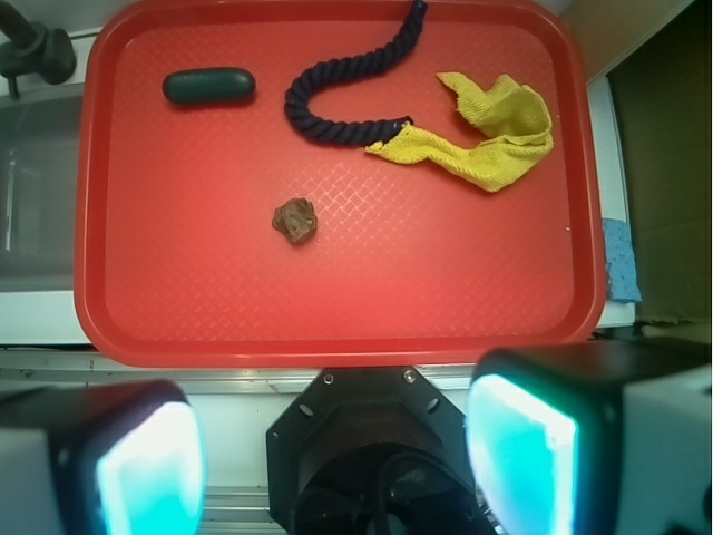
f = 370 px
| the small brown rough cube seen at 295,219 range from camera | 26.0 cm |
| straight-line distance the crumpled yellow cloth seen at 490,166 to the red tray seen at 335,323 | 16.7 cm |
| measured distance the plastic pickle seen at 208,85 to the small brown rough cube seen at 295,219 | 12.9 cm |
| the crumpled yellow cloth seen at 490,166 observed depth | 27.3 cm |
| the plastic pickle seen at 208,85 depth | 27.7 cm |
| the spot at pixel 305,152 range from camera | 29.2 cm |
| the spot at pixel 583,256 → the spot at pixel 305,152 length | 23.7 cm |
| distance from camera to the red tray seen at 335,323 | 28.3 cm |
